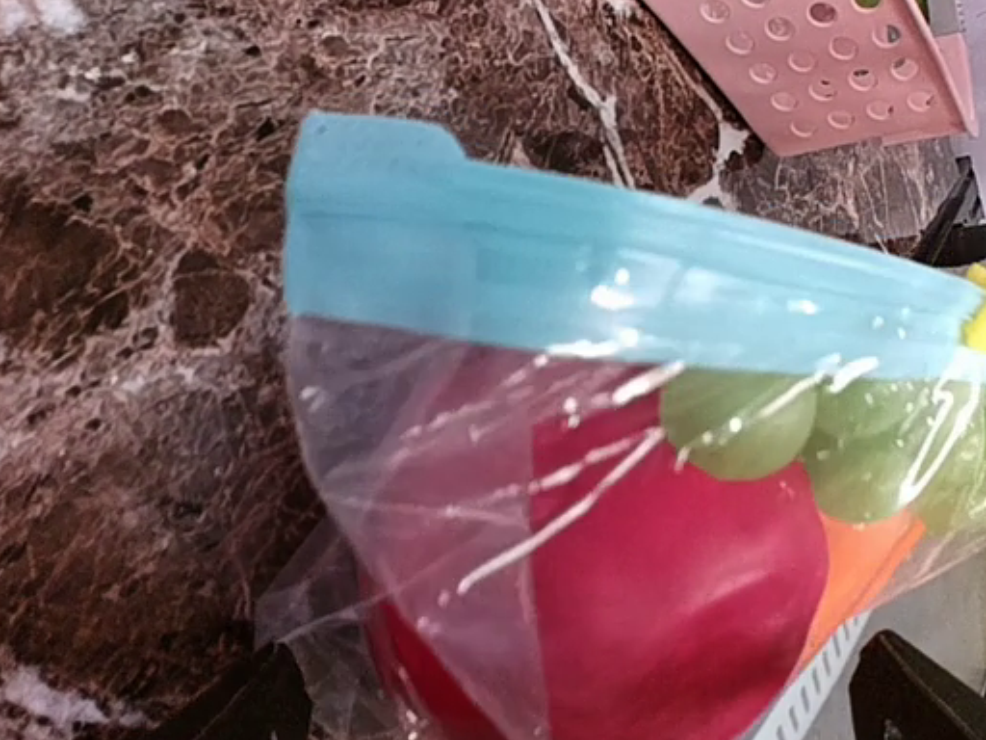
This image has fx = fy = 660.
left/right distance from the fingertips to the red fruit
Tell me briefly.

Estimate: 0.5 centimeters right.

Depth estimate for the red fruit, please. Tell me briefly.

I'd estimate 8.3 centimeters.

